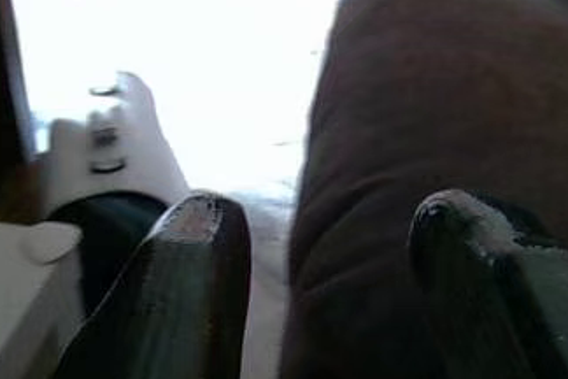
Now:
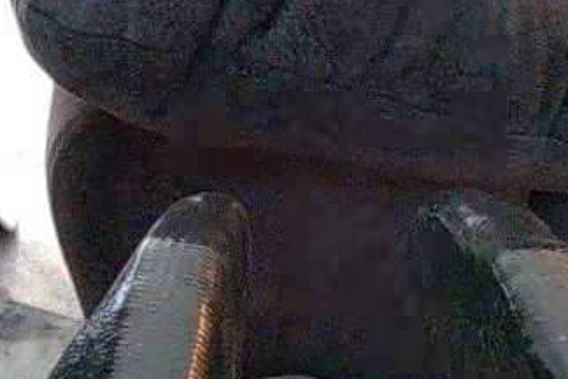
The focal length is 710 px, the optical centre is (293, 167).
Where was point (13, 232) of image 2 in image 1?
hidden
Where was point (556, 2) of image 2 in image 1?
out of view
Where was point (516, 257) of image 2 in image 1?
on the gripper
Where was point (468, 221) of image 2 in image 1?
on the gripper
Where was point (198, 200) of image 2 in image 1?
on the gripper
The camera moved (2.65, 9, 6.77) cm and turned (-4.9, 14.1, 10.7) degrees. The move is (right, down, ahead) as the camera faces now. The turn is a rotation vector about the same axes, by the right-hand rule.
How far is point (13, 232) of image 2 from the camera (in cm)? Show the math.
In image 1: hidden, so can't triangulate
Depth by eye ≈ 89.4 cm
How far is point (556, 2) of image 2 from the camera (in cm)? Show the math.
In image 1: out of view, so can't triangulate
Depth by eye ≈ 25.0 cm
